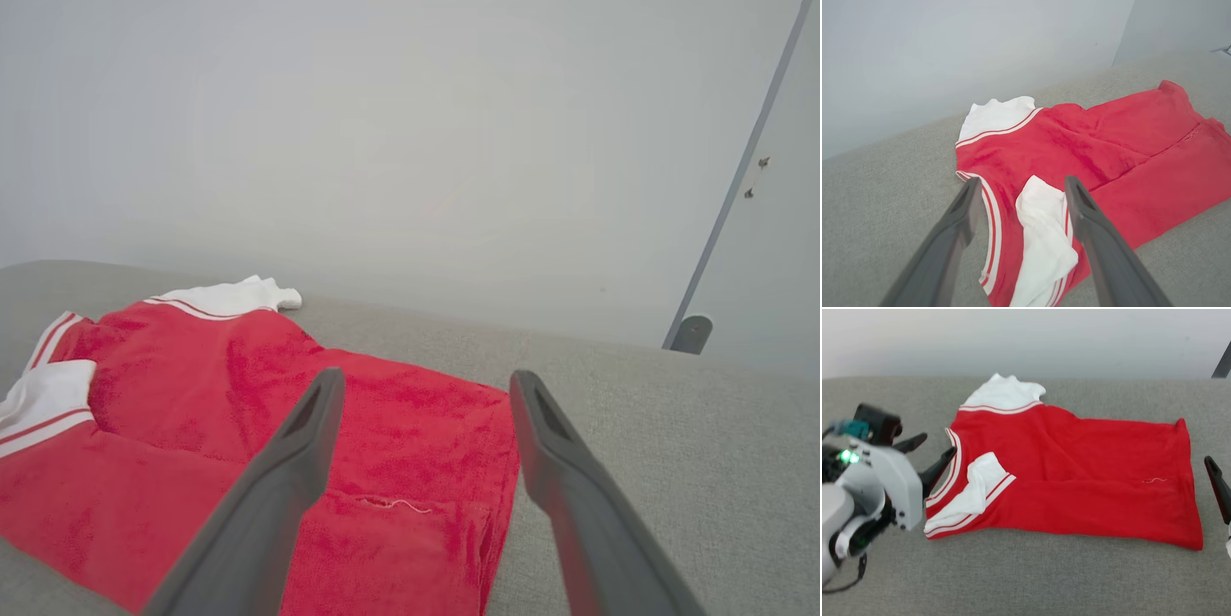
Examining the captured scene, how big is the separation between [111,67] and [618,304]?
78.4 cm

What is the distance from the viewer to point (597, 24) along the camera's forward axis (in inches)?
16.82

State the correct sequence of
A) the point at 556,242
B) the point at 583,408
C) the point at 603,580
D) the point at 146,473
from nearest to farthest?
the point at 603,580, the point at 146,473, the point at 583,408, the point at 556,242

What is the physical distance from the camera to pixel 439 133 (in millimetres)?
529

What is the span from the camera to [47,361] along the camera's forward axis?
349 millimetres

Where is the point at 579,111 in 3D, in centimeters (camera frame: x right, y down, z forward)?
(18.6, -21.5, 47.1)

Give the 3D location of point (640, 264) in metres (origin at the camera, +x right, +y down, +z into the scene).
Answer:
(0.296, -0.056, 0.536)

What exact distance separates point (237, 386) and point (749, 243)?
2.077 feet

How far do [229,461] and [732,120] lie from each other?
1.828ft

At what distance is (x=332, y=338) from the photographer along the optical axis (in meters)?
0.40

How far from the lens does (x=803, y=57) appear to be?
0.43m

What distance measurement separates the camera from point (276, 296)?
456mm

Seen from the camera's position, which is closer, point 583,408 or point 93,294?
point 583,408

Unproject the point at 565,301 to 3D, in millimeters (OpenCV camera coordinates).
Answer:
(222, -9, 595)

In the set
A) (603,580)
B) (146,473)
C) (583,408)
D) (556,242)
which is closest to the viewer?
(603,580)

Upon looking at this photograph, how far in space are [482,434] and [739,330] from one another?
551mm

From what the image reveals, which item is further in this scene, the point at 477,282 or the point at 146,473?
the point at 477,282

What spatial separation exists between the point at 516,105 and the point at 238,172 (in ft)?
1.33

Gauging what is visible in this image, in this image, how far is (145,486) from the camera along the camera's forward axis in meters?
0.25

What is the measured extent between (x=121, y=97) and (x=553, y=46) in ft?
1.98

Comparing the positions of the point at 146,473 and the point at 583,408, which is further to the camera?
the point at 583,408

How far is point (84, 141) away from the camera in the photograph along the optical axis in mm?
703

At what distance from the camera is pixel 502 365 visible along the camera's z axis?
0.36 meters
